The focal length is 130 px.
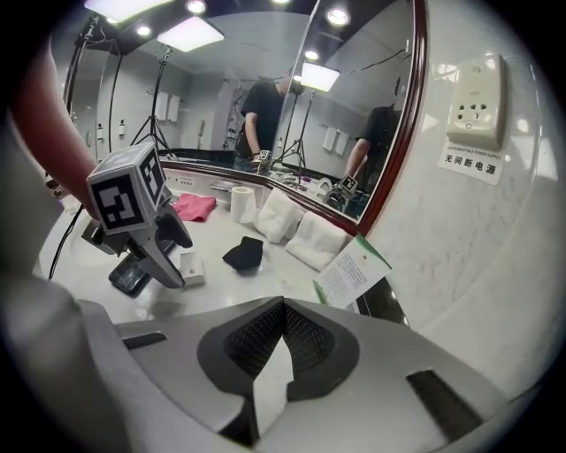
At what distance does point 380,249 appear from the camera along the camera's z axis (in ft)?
0.76

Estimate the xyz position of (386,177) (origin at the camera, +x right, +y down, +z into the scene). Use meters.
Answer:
(0.214, -0.109, 0.228)

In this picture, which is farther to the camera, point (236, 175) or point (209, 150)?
point (209, 150)

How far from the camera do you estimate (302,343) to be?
7.8 centimetres

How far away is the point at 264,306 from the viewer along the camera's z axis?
0.09 m

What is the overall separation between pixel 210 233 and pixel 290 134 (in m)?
2.09

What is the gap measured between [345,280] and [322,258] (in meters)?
0.10

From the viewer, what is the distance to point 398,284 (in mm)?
167

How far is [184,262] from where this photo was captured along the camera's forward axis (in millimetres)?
220

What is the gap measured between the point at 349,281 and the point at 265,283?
16.0 cm

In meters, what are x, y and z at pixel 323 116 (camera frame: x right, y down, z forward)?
(0.603, -1.761, 1.665)

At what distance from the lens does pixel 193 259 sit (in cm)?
23.2

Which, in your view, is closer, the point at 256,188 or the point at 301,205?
the point at 301,205

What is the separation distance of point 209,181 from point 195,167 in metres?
0.09

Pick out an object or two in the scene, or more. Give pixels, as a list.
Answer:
- black soap dish (128, 278)

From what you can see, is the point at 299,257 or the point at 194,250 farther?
the point at 299,257

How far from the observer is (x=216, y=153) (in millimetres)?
1834

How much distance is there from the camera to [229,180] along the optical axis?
18.82 inches
